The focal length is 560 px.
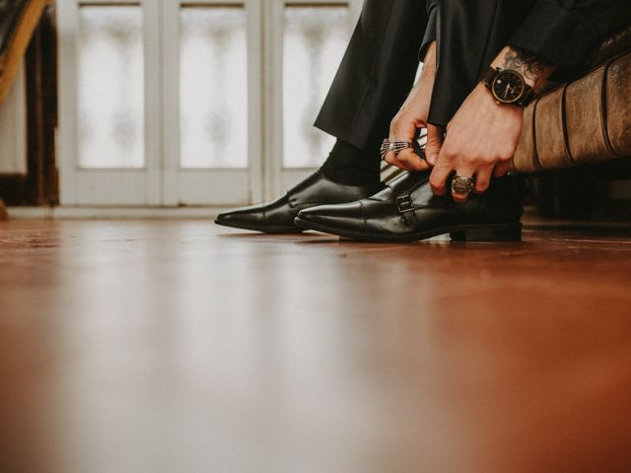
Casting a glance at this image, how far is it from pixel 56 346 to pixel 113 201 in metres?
2.89

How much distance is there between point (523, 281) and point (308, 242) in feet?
1.51

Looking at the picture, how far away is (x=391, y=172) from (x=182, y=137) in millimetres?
1148

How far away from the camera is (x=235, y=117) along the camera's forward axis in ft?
9.77

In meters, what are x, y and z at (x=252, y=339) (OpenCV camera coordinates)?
(-0.03, 0.05, 0.25)

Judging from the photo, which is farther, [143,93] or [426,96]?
[143,93]

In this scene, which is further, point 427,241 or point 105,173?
point 105,173

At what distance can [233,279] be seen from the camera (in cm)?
46

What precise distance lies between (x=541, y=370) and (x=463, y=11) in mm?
706

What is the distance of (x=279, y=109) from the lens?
2914 millimetres

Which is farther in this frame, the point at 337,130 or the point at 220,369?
the point at 337,130

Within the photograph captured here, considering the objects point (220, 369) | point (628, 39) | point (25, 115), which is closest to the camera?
point (220, 369)

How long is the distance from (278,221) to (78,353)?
2.86 ft

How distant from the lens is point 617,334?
0.26 m

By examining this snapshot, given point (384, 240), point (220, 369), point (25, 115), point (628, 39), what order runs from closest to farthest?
point (220, 369), point (384, 240), point (628, 39), point (25, 115)

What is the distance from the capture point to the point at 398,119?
0.88m

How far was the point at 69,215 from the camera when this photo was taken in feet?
9.58

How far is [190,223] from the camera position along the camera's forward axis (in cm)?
201

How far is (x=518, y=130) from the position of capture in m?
0.74

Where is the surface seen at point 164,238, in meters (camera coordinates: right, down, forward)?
(-0.28, 0.00, 1.05)

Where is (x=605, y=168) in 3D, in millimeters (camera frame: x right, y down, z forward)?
(692, -161, 1337)

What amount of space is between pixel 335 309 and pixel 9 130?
3045 mm

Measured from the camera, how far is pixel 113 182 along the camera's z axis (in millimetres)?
2957
